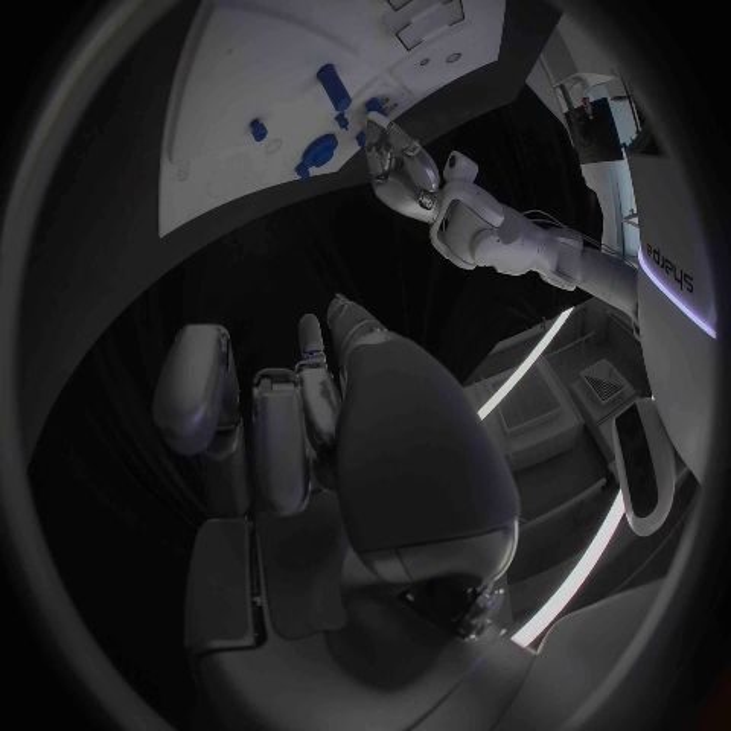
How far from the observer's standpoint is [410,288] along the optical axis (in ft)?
2.682

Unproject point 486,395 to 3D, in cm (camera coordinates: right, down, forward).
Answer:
(181.6, 34.9, 261.1)

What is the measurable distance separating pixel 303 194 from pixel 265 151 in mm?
240

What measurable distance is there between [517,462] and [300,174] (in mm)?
2614

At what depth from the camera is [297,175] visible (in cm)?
29.9

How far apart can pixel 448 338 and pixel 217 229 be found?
99.6 cm

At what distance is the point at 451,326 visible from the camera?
95.4 centimetres

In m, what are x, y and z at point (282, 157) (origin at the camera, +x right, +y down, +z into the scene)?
(-0.109, -0.234, 0.220)

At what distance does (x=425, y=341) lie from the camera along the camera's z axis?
3.120 feet

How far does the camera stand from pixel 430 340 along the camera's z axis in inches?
37.43

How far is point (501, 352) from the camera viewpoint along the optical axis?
108.08 inches

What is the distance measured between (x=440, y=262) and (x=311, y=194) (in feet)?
1.959

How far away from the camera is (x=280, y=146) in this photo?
7.69 inches

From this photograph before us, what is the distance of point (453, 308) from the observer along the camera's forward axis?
35.89 inches

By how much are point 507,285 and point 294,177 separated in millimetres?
1129

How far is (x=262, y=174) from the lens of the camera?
0.738 feet

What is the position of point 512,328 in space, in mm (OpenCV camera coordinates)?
(1042, -201, 1168)
